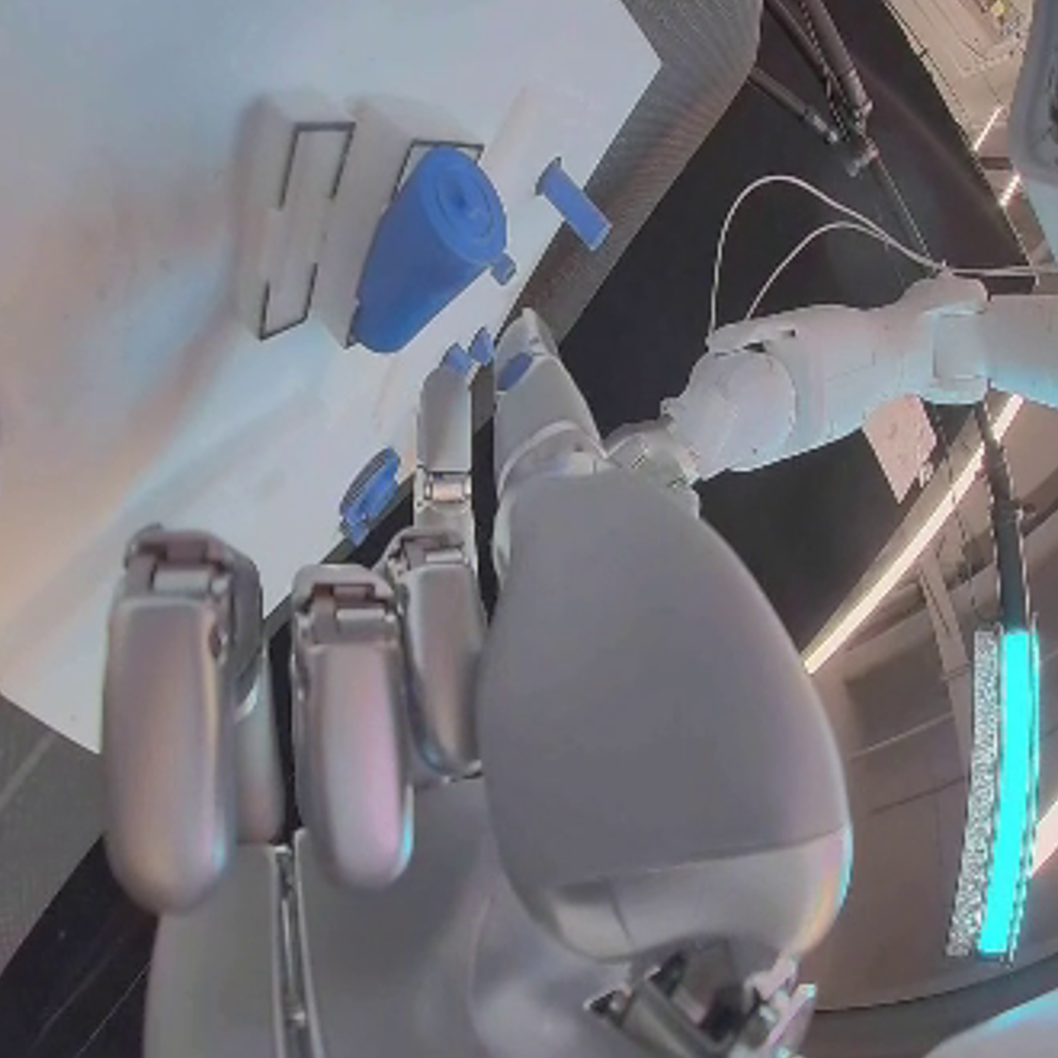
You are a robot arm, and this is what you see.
> How much does the blue cylinder at column 444, row 229 measure along its longest side, in mm?
60 mm
> What's the depth of the blue cylinder at column 444, row 229 in this frame, in mm?
106 mm
